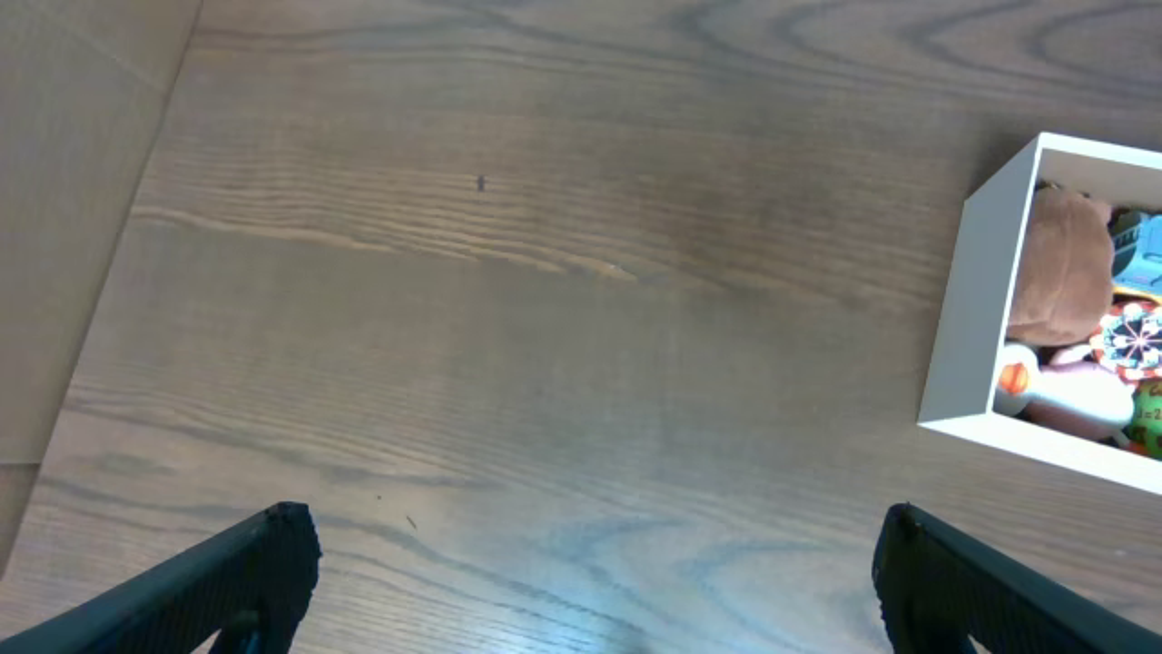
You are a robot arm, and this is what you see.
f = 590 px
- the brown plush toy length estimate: 9.7 cm.
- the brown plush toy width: 5.4 cm.
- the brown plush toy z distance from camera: 36.9 cm.
